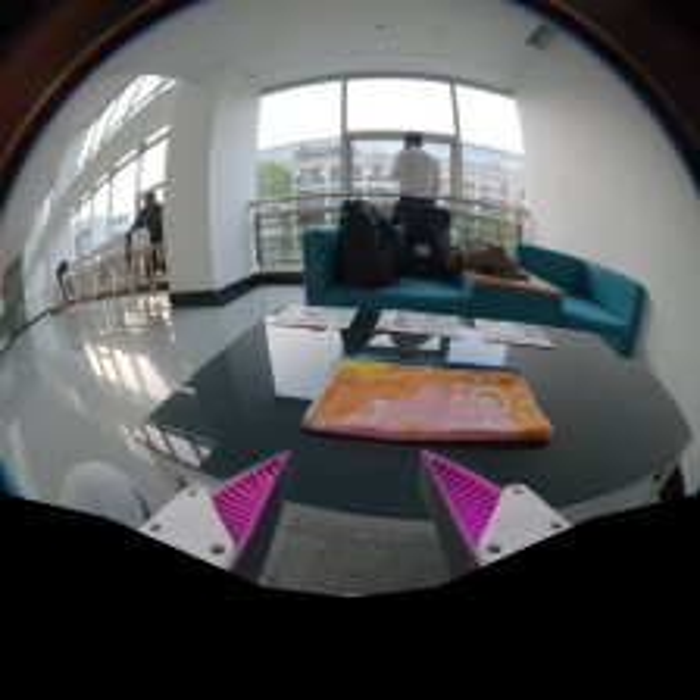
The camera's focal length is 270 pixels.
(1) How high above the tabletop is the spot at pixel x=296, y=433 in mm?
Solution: Relative to the tabletop, the height of the spot at pixel x=296, y=433 is 0 millimeters.
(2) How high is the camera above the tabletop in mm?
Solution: The camera is 252 millimeters above the tabletop.
